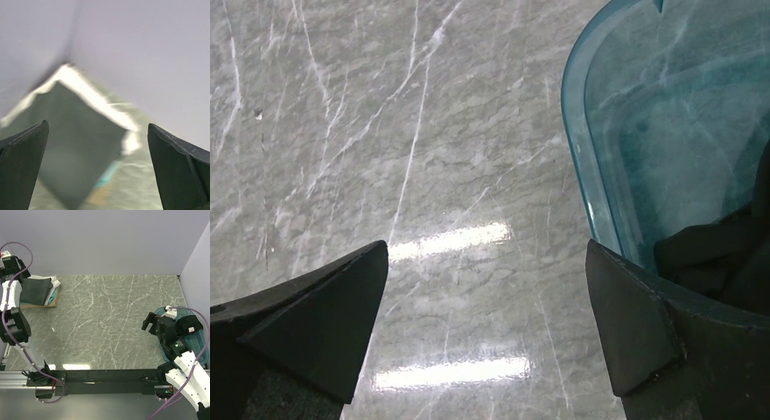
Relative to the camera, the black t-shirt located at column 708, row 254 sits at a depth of 0.202 meters.
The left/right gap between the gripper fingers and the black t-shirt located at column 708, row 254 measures 0.131 meters right.
